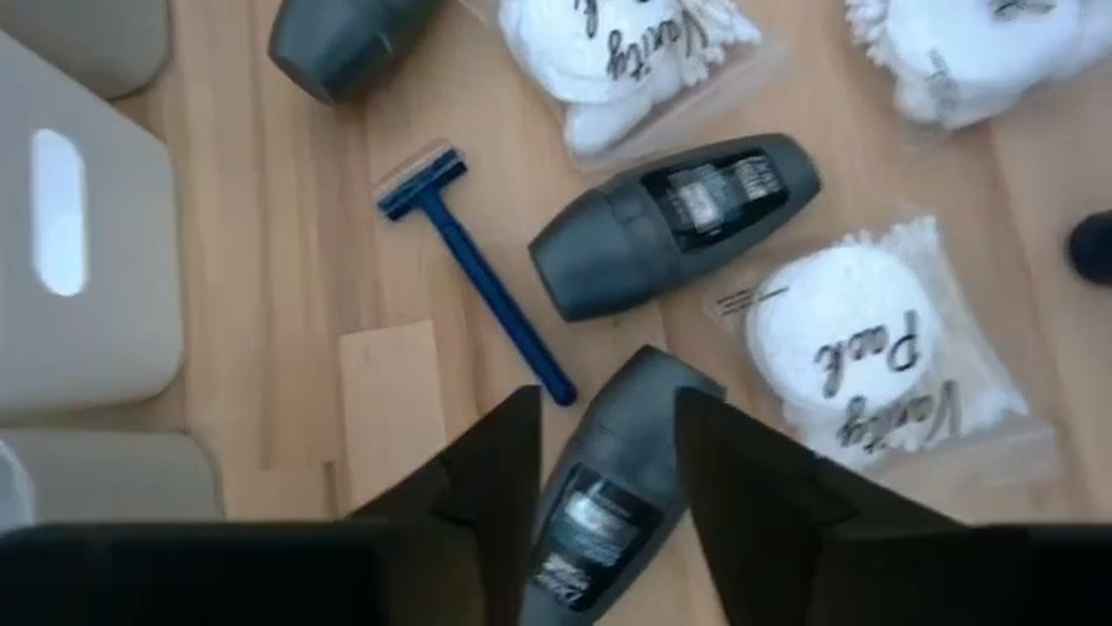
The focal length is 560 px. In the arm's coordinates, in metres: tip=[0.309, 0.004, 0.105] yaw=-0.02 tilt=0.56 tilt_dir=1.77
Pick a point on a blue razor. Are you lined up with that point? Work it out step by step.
Blue razor: pixel (492, 291)
Spot straight below the gripper: (624, 420)
Gap right in the image ≈ -0.051 m
Gap up in the image ≈ 0.050 m
Image right, in the arm's axes = (cos(yaw), sin(yaw)) = (cos(-0.02), sin(-0.02)) = (1.000, -0.020)
Image up, in the arm's axes = (-sin(yaw), cos(yaw)) = (0.020, 1.000)
Move = gap right * image right + gap up * image up = -0.051 * (1.000, -0.020) + 0.050 * (0.020, 1.000) = (-0.050, 0.051) m
New position = tip + move = (0.309, 0.004) + (-0.050, 0.051) = (0.259, 0.055) m
Length of the move = sqrt((-0.050)^2 + 0.051^2) = 0.071 m
Lined up (within 0.02 m)? 0.071 >= 0.02, so no
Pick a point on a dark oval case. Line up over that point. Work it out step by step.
Dark oval case: pixel (612, 479)
Spot straight below the gripper: (624, 420)
Gap right in the image ≈ -0.005 m
Gap up in the image ≈ -0.019 m
Image right, in the arm's axes = (cos(yaw), sin(yaw)) = (cos(-0.02), sin(-0.02)) = (1.000, -0.020)
Image up, in the arm's axes = (-sin(yaw), cos(yaw)) = (0.020, 1.000)
Move = gap right * image right + gap up * image up = -0.005 * (1.000, -0.020) + (-0.019) * (0.020, 1.000) = (-0.005, -0.019) m
New position = tip + move = (0.309, 0.004) + (-0.005, -0.019) = (0.304, -0.015) m
Length of the move = sqrt((-0.005)^2 + (-0.019)^2) = 0.01965 m
Lined up to begin with (within 0.02 m)? 0.01965 < 0.02, so yes
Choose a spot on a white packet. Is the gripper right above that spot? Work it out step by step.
White packet: pixel (869, 350)
Spot straight below the gripper: (624, 420)
Gap right in the image ≈ 0.084 m
Gap up in the image ≈ 0.023 m
Image right, in the arm's axes = (cos(yaw), sin(yaw)) = (cos(-0.02), sin(-0.02)) = (1.000, -0.020)
Image up, in the arm's axes = (-sin(yaw), cos(yaw)) = (0.020, 1.000)
Move = gap right * image right + gap up * image up = 0.084 * (1.000, -0.020) + 0.023 * (0.020, 1.000) = (0.084, 0.021) m
New position = tip + move = (0.309, 0.004) + (0.084, 0.021) = (0.393, 0.025) m
Length of the move = sqrt(0.084^2 + 0.021^2) = 0.087 m
Lined up (within 0.02 m)? 0.087 >= 0.02, so no
